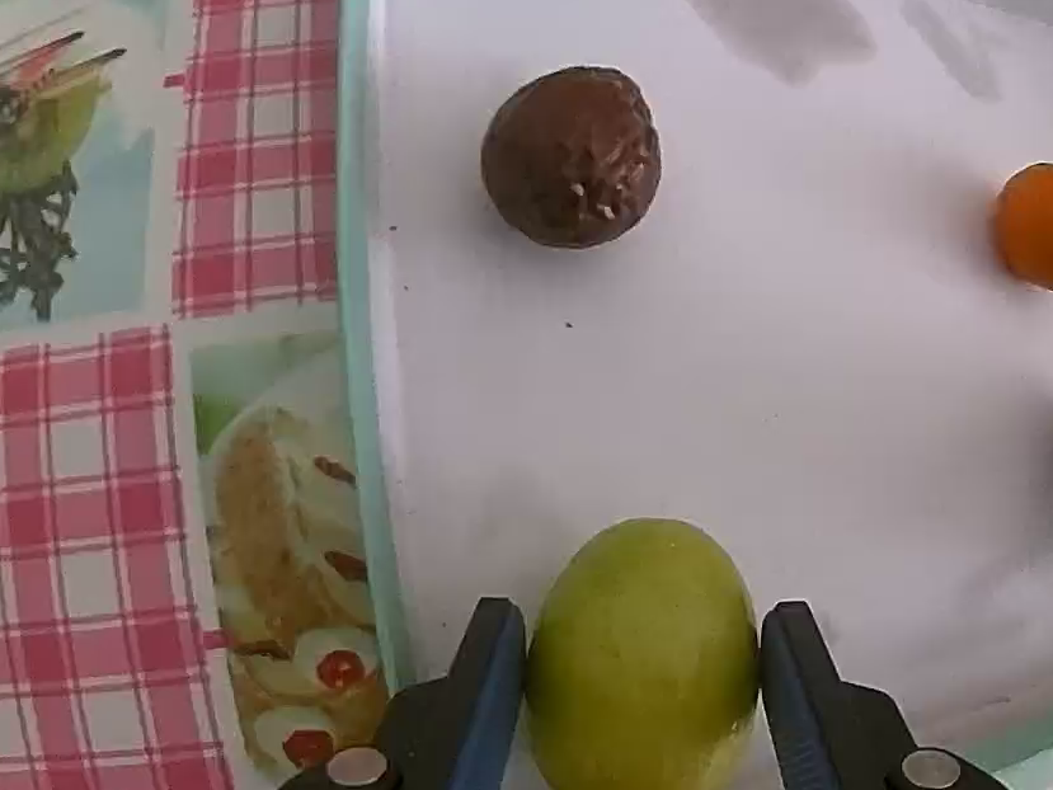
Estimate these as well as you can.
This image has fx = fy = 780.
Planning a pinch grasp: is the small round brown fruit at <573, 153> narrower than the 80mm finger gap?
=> Yes.
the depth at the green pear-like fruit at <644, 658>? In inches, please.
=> 4.2in.
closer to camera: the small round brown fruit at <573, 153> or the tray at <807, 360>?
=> The small round brown fruit.
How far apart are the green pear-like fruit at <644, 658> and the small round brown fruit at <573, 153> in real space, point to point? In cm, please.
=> 8.6cm.
